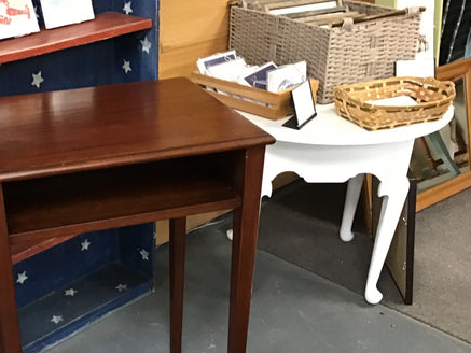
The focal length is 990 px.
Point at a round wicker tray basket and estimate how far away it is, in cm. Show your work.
Position in the image: (393, 114)
Endpoints: (335, 104), (454, 97)
Span in the image = sqrt((454 - 335)^2 + (104 - 97)^2) = 119 px
Actual span: about 28.8 cm
Distance from the camera = focal length * actual span / span in the image = 990 * 28.8 / 119 = 239.6 cm
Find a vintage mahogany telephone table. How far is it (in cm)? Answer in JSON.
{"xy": [105, 192], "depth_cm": 191.0}
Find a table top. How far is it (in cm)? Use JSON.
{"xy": [94, 129], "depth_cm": 184.6}
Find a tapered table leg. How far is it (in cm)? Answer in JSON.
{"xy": [8, 320], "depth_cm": 184.1}
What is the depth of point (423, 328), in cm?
259.2
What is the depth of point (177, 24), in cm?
273.5
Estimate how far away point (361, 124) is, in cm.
236.0
